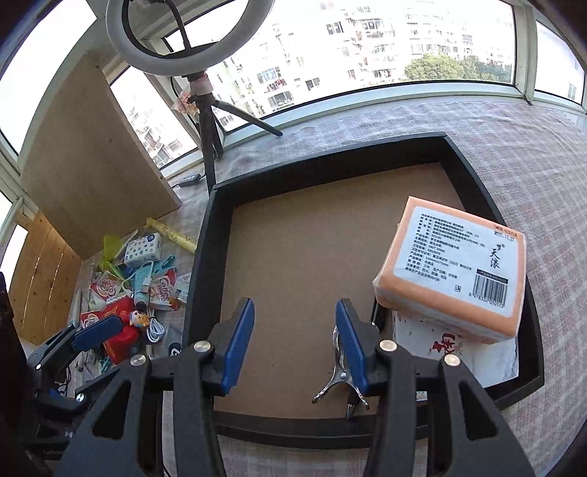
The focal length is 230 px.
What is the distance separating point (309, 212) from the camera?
0.295m

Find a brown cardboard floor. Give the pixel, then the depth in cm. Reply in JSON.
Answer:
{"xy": [269, 264], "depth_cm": 27.5}

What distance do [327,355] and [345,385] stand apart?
36 mm

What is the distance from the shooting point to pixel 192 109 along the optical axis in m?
0.293

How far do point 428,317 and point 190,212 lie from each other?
40.3cm

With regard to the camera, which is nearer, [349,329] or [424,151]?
[349,329]

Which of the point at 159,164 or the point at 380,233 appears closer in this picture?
the point at 380,233

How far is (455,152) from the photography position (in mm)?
212

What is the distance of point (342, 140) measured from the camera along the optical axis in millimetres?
354

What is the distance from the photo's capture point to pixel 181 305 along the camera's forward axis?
11.51 inches

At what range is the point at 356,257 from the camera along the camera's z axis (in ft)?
0.794

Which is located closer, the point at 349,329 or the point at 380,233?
the point at 349,329

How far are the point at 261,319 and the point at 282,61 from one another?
1.502 ft

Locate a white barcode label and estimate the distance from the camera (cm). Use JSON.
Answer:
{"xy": [455, 272], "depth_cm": 11.9}

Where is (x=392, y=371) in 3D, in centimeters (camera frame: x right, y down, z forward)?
(3.3, 4.3, 6.2)

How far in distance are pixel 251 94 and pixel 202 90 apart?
172mm

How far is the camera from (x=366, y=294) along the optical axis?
8.59 inches

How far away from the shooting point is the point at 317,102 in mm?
415

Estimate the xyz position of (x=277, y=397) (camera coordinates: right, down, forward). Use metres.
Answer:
(-0.018, 0.156, 0.191)
